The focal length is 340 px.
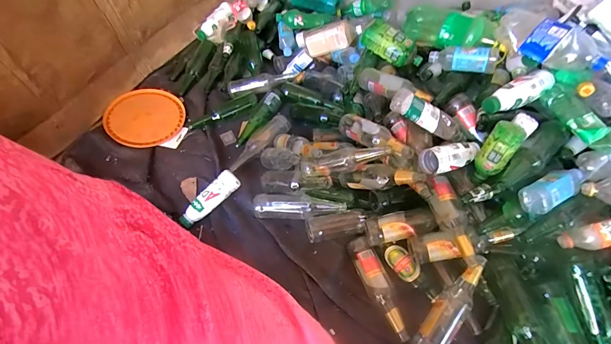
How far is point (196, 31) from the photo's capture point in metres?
1.378

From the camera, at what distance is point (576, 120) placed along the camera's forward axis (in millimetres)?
766

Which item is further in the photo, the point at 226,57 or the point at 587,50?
the point at 226,57

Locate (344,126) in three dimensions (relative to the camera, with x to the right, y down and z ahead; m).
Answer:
(0.119, -0.140, 1.033)

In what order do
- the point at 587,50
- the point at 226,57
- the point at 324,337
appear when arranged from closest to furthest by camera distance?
the point at 324,337, the point at 587,50, the point at 226,57

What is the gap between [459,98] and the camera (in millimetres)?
899

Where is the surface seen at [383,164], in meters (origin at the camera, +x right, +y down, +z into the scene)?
(0.204, -0.020, 0.883)

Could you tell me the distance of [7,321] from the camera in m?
0.119

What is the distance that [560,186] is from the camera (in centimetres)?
72.7

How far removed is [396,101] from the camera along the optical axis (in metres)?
0.846

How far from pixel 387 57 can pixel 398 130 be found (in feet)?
0.932

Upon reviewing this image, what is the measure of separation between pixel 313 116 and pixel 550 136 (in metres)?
0.660

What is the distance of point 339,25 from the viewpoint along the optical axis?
3.872ft

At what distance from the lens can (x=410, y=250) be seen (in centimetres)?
84.0

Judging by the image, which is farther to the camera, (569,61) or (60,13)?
(60,13)

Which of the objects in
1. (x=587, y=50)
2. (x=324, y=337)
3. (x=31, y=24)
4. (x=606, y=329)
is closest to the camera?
(x=324, y=337)

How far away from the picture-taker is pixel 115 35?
1.136 m

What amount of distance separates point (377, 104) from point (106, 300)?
3.361ft

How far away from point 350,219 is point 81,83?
97.1cm

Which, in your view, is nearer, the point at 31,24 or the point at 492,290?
the point at 492,290

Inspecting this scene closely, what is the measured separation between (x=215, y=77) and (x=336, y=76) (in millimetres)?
491

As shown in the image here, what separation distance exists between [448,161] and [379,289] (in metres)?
0.366

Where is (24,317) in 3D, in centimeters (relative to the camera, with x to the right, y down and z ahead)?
(-10.4, 5.4, 12.4)
